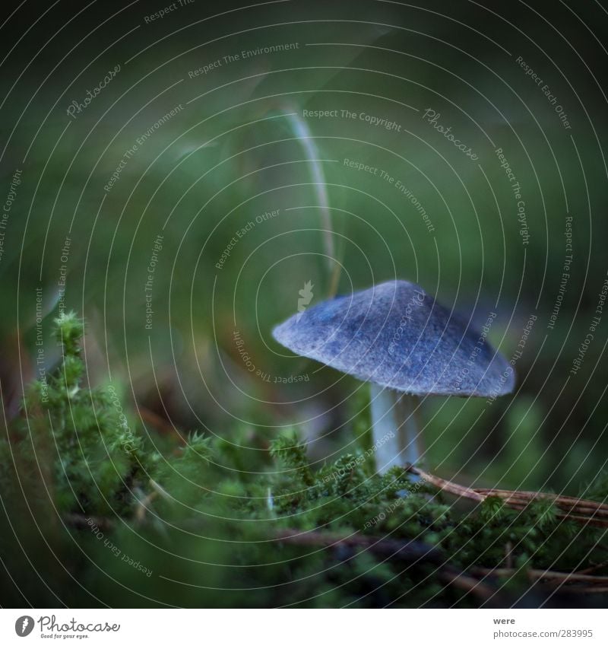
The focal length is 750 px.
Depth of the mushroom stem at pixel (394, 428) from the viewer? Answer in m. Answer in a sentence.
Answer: The image puts the mushroom stem at pixel (394, 428) at a depth of 0.129 m.
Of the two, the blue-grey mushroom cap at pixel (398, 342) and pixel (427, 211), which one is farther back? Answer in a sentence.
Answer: Checking the blue-grey mushroom cap at pixel (398, 342) against pixel (427, 211), the farther from the camera turns out to be pixel (427, 211).
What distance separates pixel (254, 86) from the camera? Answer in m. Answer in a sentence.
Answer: Pixel (254, 86) sits 0.126 m from the camera.
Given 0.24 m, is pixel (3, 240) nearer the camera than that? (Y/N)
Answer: Y.
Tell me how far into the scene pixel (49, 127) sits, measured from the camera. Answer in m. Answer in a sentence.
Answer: From where the picture was taken, pixel (49, 127) is about 0.124 m away.
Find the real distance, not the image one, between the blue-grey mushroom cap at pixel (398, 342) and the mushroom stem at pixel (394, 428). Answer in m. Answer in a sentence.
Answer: The Euclidean distance from the blue-grey mushroom cap at pixel (398, 342) to the mushroom stem at pixel (394, 428) measures 0.019 m.
